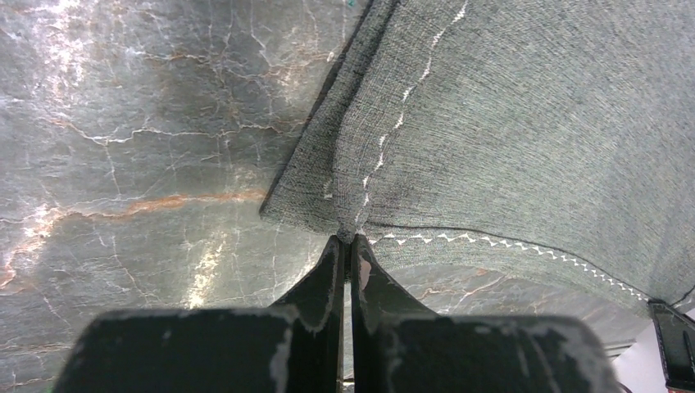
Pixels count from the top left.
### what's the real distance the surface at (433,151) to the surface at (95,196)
Just about 5.2 inches.

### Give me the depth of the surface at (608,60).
The depth is 6.4 inches.

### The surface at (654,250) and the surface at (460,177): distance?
My estimate is 10.3 inches.

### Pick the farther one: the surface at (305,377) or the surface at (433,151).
That would be the surface at (433,151).

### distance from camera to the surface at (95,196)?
About 5.0 inches from the camera.

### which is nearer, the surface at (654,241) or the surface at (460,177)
Pretty sure it's the surface at (460,177).

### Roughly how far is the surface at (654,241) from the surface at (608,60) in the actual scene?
I get 8.6 inches.

